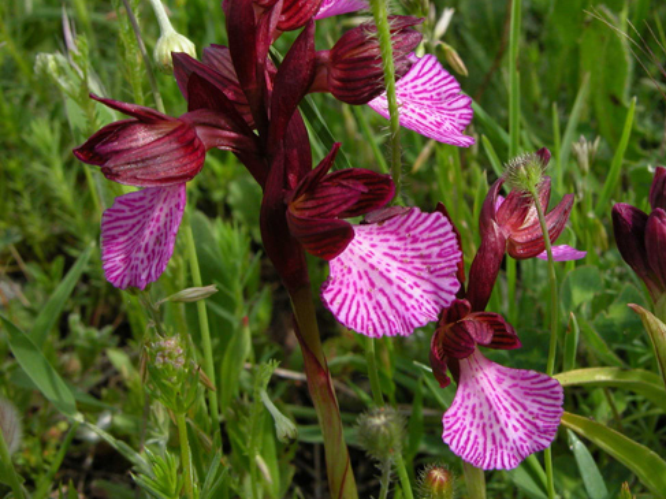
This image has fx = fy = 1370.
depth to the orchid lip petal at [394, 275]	7.9 inches
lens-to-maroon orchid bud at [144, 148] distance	7.9 inches
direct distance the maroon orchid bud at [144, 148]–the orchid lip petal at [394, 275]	1.6 inches
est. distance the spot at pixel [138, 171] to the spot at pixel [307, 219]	1.0 inches
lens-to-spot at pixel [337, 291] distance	7.8 inches
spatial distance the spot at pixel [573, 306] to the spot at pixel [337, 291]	3.3 inches
